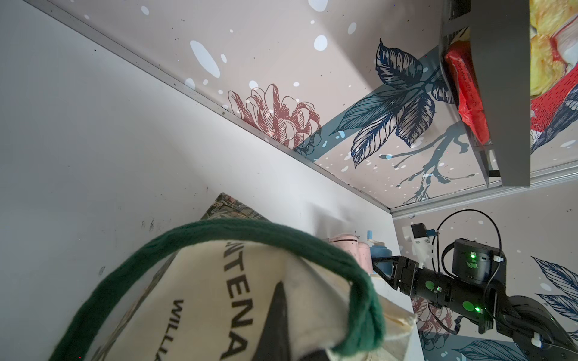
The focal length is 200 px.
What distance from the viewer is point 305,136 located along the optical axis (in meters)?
0.524

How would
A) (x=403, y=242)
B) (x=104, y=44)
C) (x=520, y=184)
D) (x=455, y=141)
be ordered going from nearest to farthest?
(x=104, y=44)
(x=520, y=184)
(x=455, y=141)
(x=403, y=242)

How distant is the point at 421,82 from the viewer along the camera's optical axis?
1.323 feet

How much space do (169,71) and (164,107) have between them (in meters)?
0.087

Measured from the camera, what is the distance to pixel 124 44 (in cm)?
32.3

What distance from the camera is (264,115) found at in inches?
18.07

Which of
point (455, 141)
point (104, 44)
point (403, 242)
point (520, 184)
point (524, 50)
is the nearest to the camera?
point (524, 50)

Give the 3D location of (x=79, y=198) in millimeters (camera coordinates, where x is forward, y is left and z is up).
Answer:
(221, 228, -22)

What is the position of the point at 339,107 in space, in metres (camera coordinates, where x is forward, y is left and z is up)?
(0.453, -0.116, 0.144)

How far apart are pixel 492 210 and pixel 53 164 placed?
3.607 ft

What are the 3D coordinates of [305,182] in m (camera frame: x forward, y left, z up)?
(0.520, -0.045, -0.015)

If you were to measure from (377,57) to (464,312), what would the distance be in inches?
17.89

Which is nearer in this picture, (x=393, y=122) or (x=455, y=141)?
(x=393, y=122)

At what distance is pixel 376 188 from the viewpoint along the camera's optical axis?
0.778 m

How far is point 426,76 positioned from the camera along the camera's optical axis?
0.392 m

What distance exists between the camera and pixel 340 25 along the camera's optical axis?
1.033ft

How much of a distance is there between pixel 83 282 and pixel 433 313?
99.5 centimetres

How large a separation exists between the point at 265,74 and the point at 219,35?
0.094m

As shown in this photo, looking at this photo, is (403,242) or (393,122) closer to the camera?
(393,122)

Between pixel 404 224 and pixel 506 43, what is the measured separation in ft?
2.869

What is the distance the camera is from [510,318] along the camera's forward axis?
0.317m

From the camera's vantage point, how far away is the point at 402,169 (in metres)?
0.671

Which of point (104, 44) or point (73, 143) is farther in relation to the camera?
point (104, 44)
